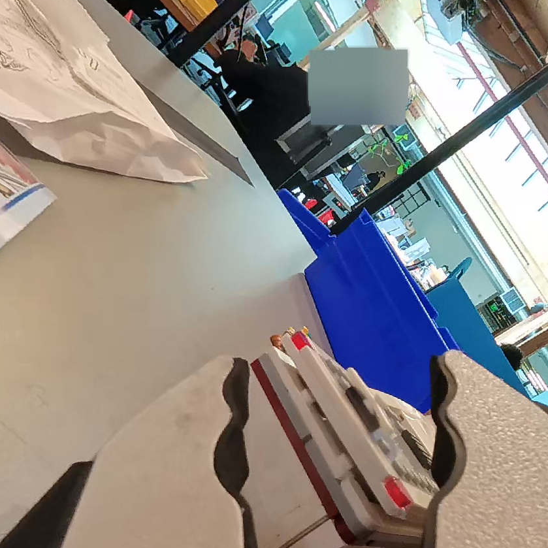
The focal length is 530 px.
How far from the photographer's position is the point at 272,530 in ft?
0.453

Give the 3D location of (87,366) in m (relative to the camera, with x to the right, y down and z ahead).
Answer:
(-0.069, 0.039, 0.205)

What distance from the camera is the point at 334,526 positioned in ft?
0.416

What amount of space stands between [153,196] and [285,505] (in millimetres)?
284

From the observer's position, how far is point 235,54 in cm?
248.6

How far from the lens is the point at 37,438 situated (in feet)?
0.531

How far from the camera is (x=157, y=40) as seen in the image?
5088mm

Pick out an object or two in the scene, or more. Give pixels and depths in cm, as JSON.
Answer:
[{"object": "blue bin", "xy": [367, 307], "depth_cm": 53.6}]

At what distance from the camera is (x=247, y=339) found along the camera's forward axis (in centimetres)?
35.8

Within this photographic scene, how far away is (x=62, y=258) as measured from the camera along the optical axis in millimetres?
244

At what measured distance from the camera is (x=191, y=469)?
86mm

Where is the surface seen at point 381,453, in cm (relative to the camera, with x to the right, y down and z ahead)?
(2.9, 5.0, 13.4)
